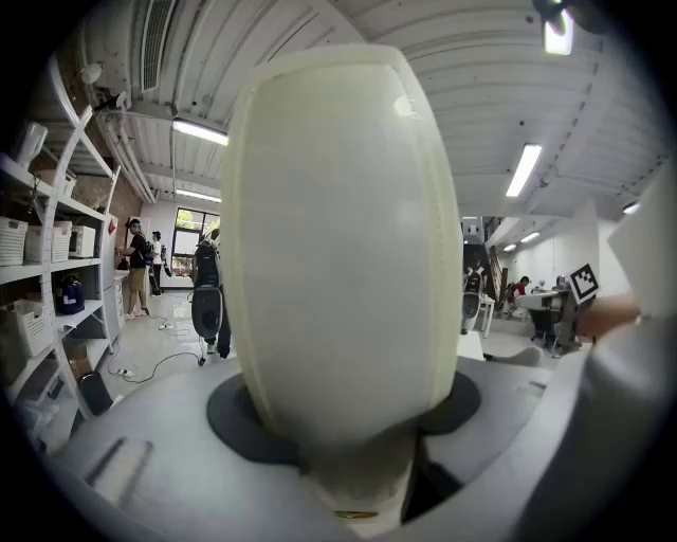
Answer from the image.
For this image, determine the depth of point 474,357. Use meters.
about 0.71 m
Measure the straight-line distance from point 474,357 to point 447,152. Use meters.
about 2.55 m
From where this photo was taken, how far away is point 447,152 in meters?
about 1.74 m
